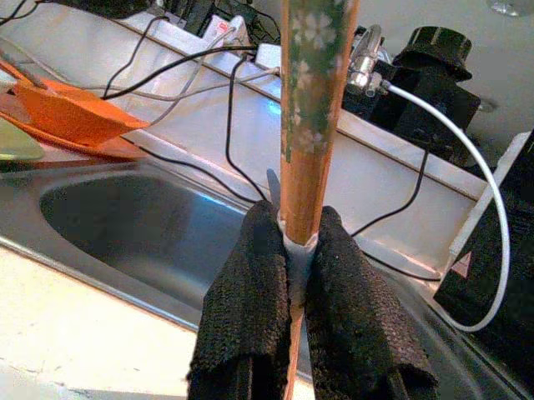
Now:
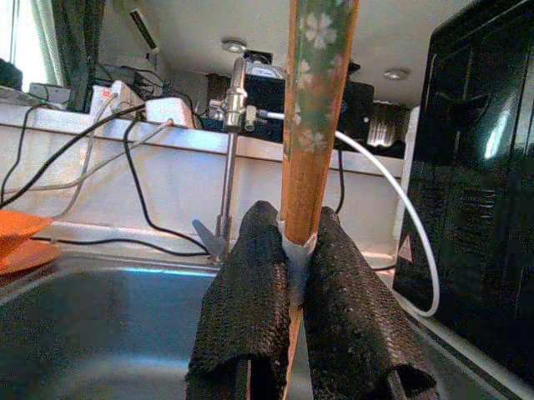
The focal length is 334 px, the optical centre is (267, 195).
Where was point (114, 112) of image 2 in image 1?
[226, 45]
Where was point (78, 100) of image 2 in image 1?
[195, 24]
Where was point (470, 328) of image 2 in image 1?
[515, 356]
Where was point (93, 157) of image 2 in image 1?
[195, 82]
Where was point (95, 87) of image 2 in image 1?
[214, 17]
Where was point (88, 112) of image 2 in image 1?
[201, 38]
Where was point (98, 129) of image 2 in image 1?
[208, 56]
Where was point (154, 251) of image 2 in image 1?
[219, 186]
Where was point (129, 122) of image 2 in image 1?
[238, 58]
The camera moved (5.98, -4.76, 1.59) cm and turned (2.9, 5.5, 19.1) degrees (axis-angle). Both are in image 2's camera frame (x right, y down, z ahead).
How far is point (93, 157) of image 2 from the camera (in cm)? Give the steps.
In image 1: (195, 82)
Lens distortion: small
Without the rotation = (195, 82) rotated by (-2.9, -5.5, -19.1) degrees = (131, 133)
Shift in x = 131 − 93 = 38 px
Pixels from centre = 131 − 267 = -136 px
Depth = (focal length × move right − pixels from centre × move ahead) ÷ shift = (334 × 5.98 − (-136) × 1.59) ÷ 38 = (1997.32 − (-216.24)) ÷ 38 = 2213.56 ÷ 38 = 58.3 cm
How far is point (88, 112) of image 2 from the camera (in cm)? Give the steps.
In image 1: (201, 38)
Lens distortion: small
Without the rotation = (201, 38) rotated by (-2.9, -5.5, -19.1) degrees = (123, 89)
Shift in x = 123 − 88 = 35 px
Pixels from centre = 123 − 267 = -144 px
Depth = (focal length × move right − pixels from centre × move ahead) ÷ shift = (334 × 5.98 − (-144) × 1.59) ÷ 35 = (1997.32 − (-228.96)) ÷ 35 = 2226.28 ÷ 35 = 63.6 cm
